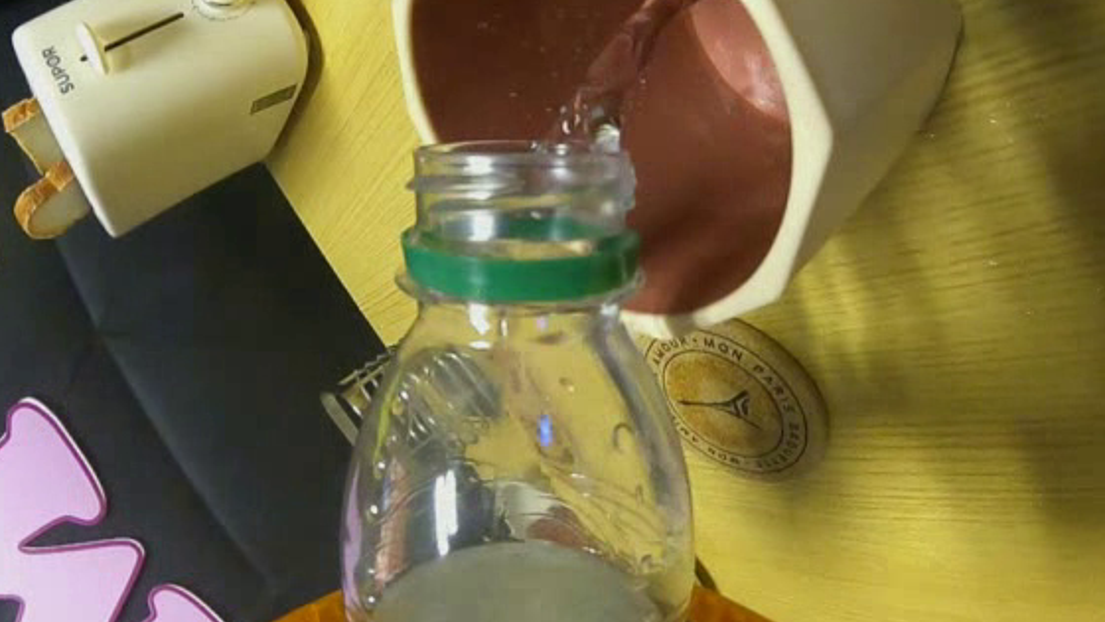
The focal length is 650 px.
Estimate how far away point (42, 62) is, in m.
0.247
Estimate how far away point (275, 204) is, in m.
0.638
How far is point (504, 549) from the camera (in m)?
0.088
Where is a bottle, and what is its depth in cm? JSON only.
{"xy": [514, 498], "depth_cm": 8.7}
